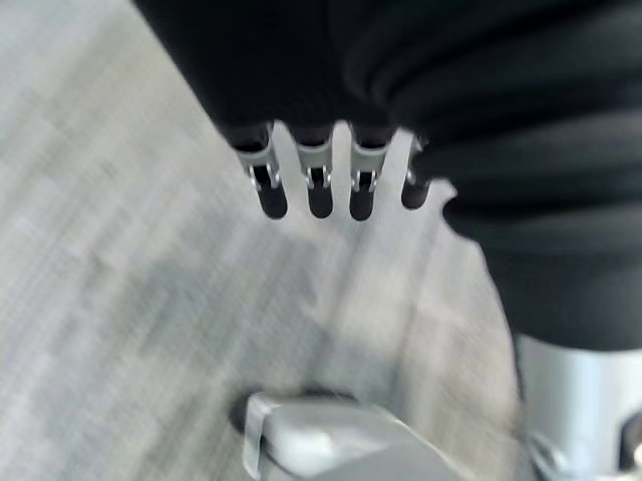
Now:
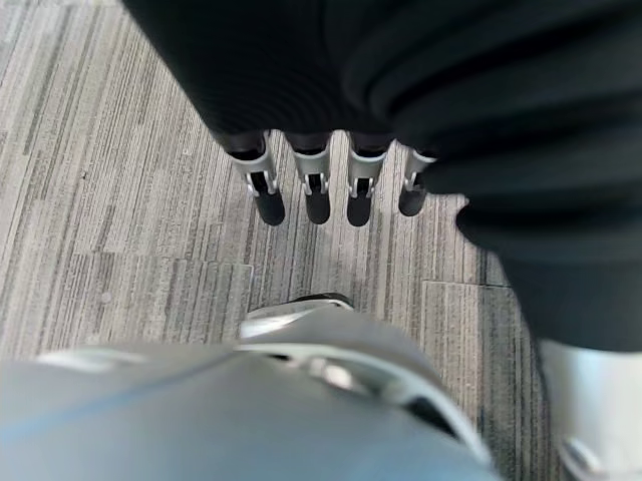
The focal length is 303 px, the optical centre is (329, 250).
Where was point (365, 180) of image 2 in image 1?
on the gripper
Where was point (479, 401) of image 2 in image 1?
out of view
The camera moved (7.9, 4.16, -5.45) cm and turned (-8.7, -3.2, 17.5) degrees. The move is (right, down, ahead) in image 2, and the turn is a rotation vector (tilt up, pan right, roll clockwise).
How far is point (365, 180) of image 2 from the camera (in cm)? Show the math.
Same point in image 1: it moves with the camera, so can't triangulate
Estimated depth: about 14.5 cm
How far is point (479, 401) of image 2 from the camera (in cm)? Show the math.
Same point in image 1: out of view, so can't triangulate
Estimated depth: about 43.3 cm
